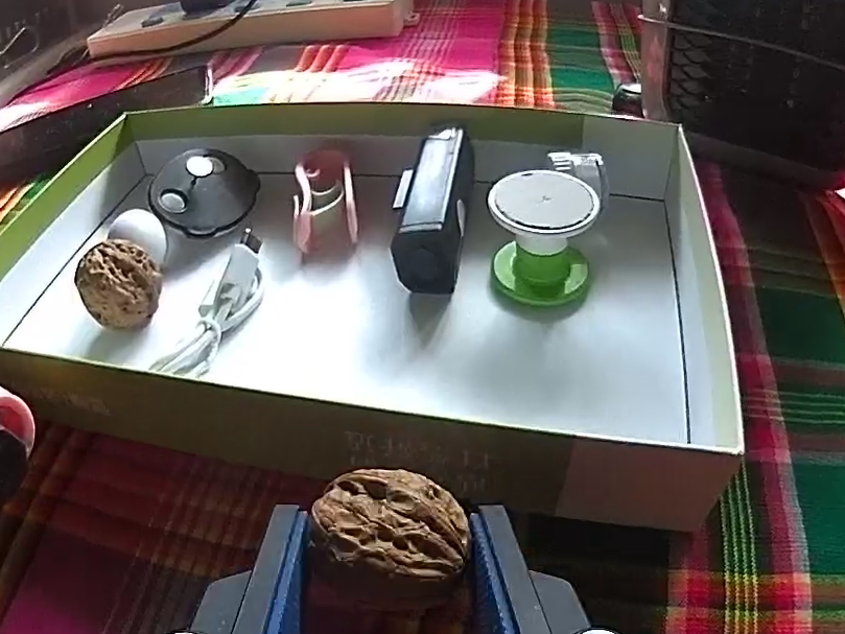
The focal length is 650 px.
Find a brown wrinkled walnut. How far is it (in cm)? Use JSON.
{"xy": [389, 537], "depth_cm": 10.6}
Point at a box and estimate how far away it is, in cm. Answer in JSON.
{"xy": [604, 409], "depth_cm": 17.1}
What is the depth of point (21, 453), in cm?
13.7
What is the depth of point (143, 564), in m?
0.155
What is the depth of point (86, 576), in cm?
15.3
